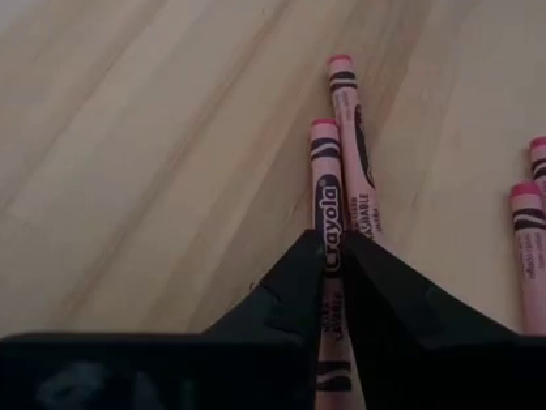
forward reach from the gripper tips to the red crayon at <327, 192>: 1.5 centimeters.
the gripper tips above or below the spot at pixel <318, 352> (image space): Above.
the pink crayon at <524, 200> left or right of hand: Right.
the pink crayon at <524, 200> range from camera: 13.2 centimeters.
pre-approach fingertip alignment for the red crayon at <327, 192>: Left 0.2 centimeters and up 1.1 centimeters.
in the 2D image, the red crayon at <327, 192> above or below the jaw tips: Above.
